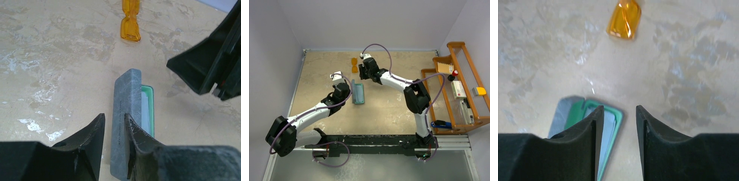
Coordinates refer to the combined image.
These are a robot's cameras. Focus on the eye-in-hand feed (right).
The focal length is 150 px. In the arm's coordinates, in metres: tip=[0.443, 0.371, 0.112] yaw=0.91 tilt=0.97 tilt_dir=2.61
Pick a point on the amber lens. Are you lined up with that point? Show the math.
Amber lens: at (624, 19)
Where the gripper would land if lowered vertically: (631, 105)
Offset right in the picture ≈ -0.007 m
Offset up in the picture ≈ 0.136 m
Picture right, in the arm's axes = (cos(yaw), sin(yaw)) = (cos(0.91), sin(0.91)) = (0.614, 0.790)
Picture up, in the arm's axes = (-sin(yaw), cos(yaw)) = (-0.790, 0.614)
Move = offset right × picture right + offset up × picture up = -0.007 × (0.614, 0.790) + 0.136 × (-0.790, 0.614) = (-0.112, 0.078) m
Goal = tip + move = (0.443, 0.371) + (-0.112, 0.078) = (0.331, 0.449) m
Distance to move = √((-0.112)² + 0.078²) = 0.136 m
Lined up (within 0.02 m)? 0.136 ≥ 0.02, so no
